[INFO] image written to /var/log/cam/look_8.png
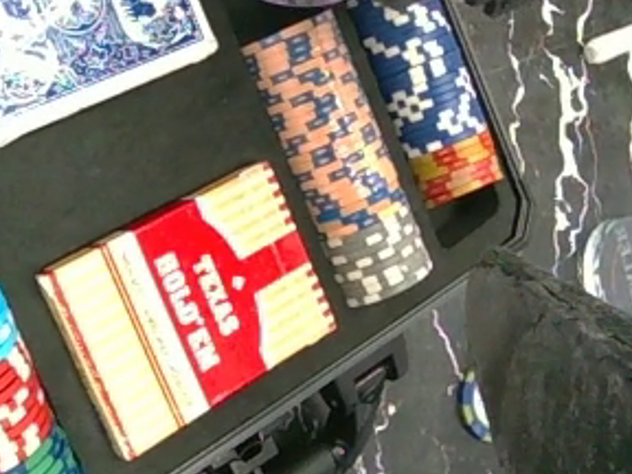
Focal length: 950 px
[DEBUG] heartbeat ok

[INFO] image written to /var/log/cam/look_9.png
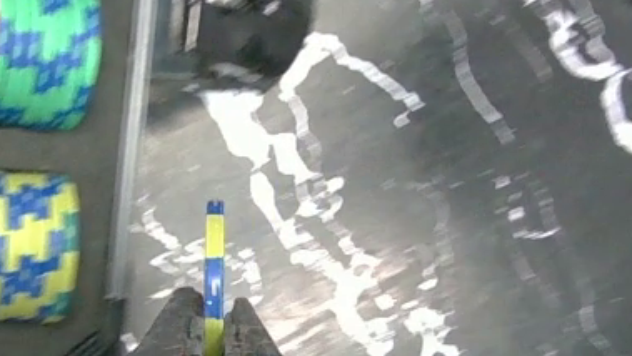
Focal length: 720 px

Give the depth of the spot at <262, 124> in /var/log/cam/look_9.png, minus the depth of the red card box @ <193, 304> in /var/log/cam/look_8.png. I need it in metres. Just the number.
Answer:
-0.055
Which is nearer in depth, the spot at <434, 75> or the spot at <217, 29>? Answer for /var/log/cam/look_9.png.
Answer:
spot at <217, 29>
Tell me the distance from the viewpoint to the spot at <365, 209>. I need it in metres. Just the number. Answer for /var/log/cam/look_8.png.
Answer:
0.346
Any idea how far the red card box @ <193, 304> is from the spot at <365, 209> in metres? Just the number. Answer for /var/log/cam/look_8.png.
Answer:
0.074
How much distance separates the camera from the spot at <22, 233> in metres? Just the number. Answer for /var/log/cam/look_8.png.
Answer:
0.288
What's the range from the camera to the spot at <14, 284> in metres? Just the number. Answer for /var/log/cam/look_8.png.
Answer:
0.286
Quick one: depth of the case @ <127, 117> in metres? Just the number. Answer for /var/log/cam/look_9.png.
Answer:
0.191
